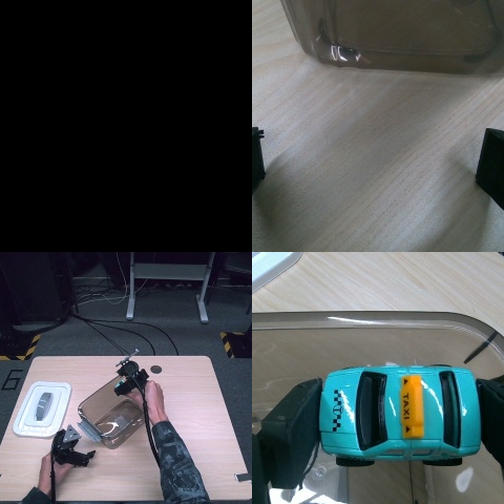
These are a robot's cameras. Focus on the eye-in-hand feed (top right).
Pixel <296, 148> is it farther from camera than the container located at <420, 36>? no
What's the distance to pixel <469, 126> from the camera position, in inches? 4.6
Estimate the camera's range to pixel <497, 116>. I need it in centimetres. 12.0
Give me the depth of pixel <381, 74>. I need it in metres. 0.124
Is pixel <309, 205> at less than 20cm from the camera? yes
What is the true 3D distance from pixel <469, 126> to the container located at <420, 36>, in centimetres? 6.1
